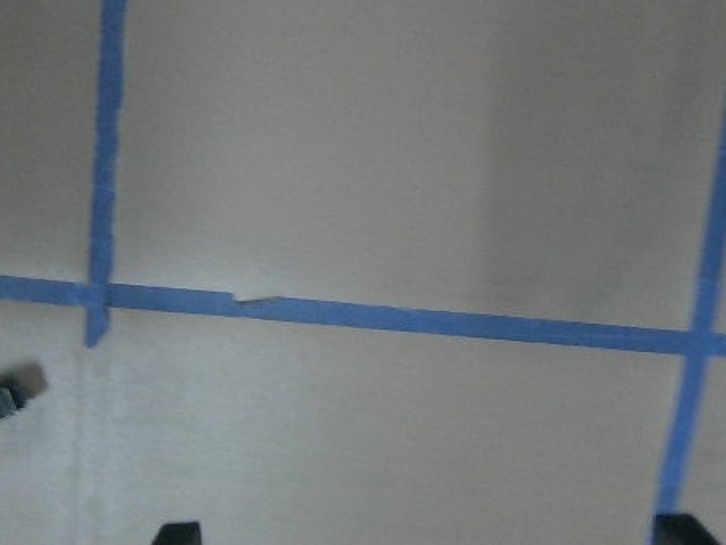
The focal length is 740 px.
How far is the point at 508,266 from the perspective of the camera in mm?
296

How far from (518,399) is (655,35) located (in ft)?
0.503

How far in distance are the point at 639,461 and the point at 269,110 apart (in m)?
0.210

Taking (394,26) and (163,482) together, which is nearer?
(394,26)

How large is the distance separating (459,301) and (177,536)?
0.595ft

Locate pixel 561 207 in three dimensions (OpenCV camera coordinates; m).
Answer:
(0.079, -0.026, 0.292)

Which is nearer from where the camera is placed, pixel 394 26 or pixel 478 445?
pixel 394 26

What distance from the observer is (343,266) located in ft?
0.977

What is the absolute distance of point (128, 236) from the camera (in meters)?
0.297

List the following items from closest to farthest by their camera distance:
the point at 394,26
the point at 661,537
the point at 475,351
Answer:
the point at 661,537, the point at 394,26, the point at 475,351

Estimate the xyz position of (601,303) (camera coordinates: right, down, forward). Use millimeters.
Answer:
(97, 13, 298)

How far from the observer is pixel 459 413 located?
30.7 cm

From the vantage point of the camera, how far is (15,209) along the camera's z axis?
29.6cm

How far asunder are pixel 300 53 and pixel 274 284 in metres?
0.091

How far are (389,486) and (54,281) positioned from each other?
0.532ft

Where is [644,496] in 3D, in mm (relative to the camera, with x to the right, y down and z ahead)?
(120, 95, 312)

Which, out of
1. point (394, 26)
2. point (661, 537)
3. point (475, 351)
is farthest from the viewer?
point (475, 351)

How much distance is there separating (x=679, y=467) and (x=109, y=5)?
11.69 inches

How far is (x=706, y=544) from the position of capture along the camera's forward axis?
5.15 inches

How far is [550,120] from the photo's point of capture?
286 millimetres

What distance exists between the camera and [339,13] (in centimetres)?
28.1

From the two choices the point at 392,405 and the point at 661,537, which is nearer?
the point at 661,537

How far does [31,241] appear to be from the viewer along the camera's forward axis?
0.298 m
